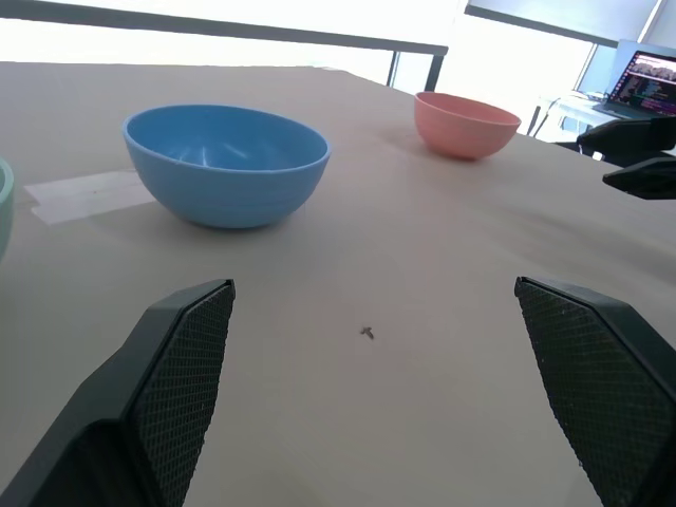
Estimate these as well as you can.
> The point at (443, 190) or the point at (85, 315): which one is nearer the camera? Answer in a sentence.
Comparing the point at (443, 190) with the point at (85, 315), the nearer to the camera is the point at (85, 315).
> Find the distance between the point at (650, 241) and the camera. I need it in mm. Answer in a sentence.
From the viewpoint of this photo, the point at (650, 241) is 402 millimetres away.
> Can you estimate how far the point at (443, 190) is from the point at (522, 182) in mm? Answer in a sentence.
Going straight from the point at (522, 182) to the point at (443, 190) covers 137 millimetres.
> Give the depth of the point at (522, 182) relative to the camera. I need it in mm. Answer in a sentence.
From the viewpoint of this photo, the point at (522, 182) is 494 millimetres away.
